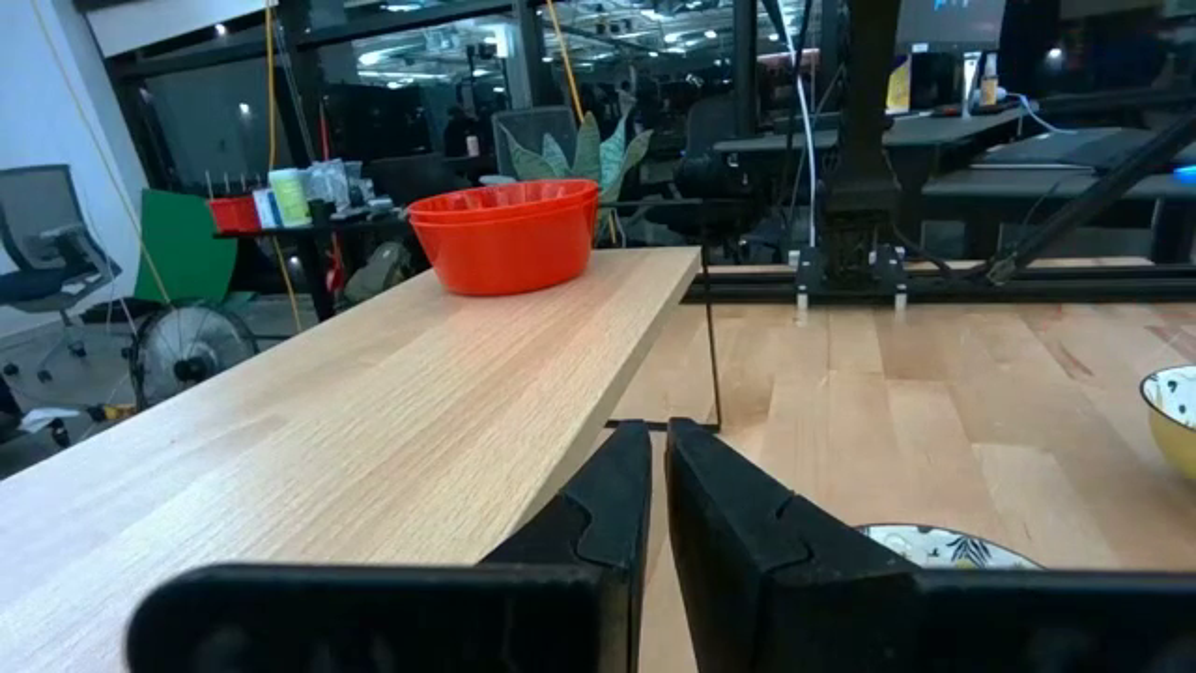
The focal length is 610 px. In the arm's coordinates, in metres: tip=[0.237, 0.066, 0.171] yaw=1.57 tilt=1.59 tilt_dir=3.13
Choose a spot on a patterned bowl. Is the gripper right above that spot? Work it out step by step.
Patterned bowl: pixel (1161, 391)
Spot straight below the gripper: (672, 642)
Gap right in the picture ~ 0.332 m
Gap up in the picture ~ 0.249 m
Picture right, in the arm's axes = (cos(yaw), sin(yaw)) = (cos(1.57), sin(1.57)) = (0.001, 1.000)
Picture up, in the arm's axes = (-sin(yaw), cos(yaw)) = (-1.000, 0.001)
Move = gap right * picture right + gap up * picture up = 0.332 * (0.001, 1.000) + 0.249 * (-1.000, 0.001) = (-0.249, 0.332) m
Target = tip + move = (0.237, 0.066) + (-0.249, 0.332) = (-0.012, 0.398) m
Length of the move = sqrt((-0.249)**2 + 0.332**2) = 0.415 m
Lined up (within 0.02 m)? 0.415 >= 0.02, so no
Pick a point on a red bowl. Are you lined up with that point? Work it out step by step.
Red bowl: pixel (509, 255)
Spot straight below the gripper: (672, 642)
Gap right in the picture ~ -0.066 m
Gap up in the picture ~ 0.254 m
Picture right, in the arm's axes = (cos(yaw), sin(yaw)) = (cos(1.57), sin(1.57)) = (0.001, 1.000)
Picture up, in the arm's axes = (-sin(yaw), cos(yaw)) = (-1.000, 0.001)
Move = gap right * picture right + gap up * picture up = -0.066 * (0.001, 1.000) + 0.254 * (-1.000, 0.001) = (-0.254, -0.066) m
Target = tip + move = (0.237, 0.066) + (-0.254, -0.066) = (-0.017, 0.000) m
Length of the move = sqrt((-0.254)**2 + (-0.066)**2) = 0.262 m
Lined up (within 0.02 m)? 0.262 >= 0.02, so no
